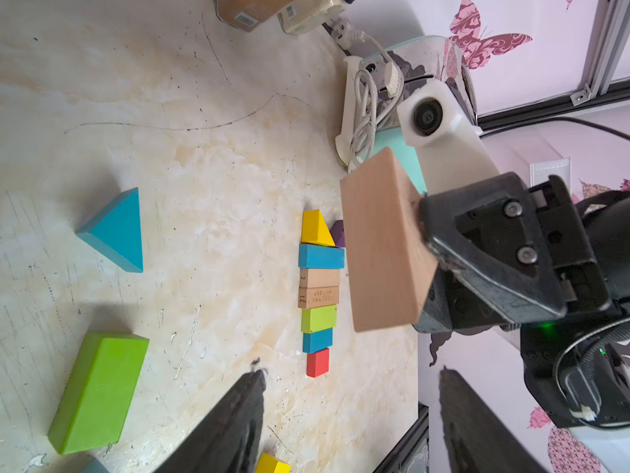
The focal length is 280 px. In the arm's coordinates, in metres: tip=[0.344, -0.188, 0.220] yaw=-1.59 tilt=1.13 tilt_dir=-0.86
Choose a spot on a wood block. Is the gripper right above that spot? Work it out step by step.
Wood block: pixel (386, 245)
Spot straight below the gripper: (125, 338)
Offset right in the picture: about -0.005 m (measured parallel to the ground, though from here the point appears right of the landing spot)
Offset up in the picture: about 0.044 m
Picture right, in the arm's axes = (cos(yaw), sin(yaw)) = (cos(-1.59), sin(-1.59)) = (-0.019, -1.000)
Picture up, in the arm's axes = (-sin(yaw), cos(yaw)) = (1.000, -0.019)
Move = offset right * picture right + offset up * picture up = -0.005 * (-0.019, -1.000) + 0.044 * (1.000, -0.019) = (0.044, 0.004) m
Target = tip + move = (0.344, -0.188) + (0.044, 0.004) = (0.388, -0.184) m
Length of the move = sqrt(0.044^2 + 0.004^2) = 0.044 m
Lined up (within 0.02 m)? 0.044 >= 0.02, so no
